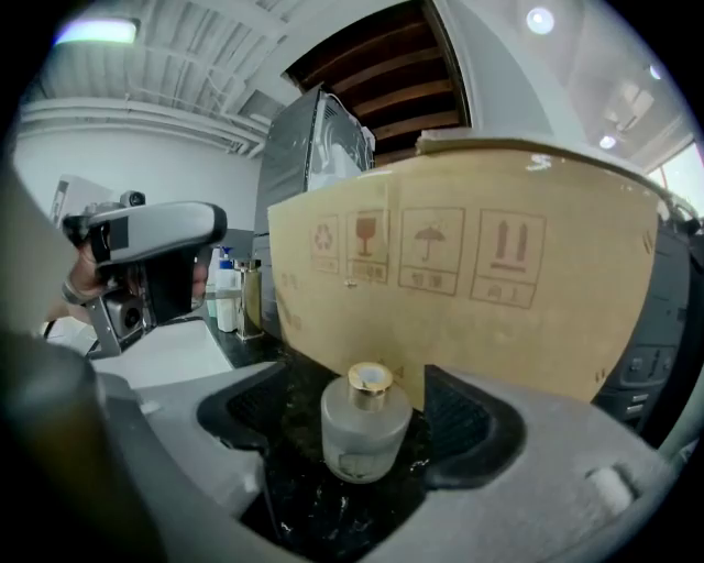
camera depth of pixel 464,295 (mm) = 117
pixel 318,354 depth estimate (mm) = 259
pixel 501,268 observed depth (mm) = 98
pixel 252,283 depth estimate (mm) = 308
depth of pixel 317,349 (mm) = 258
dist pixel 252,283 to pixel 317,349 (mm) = 189
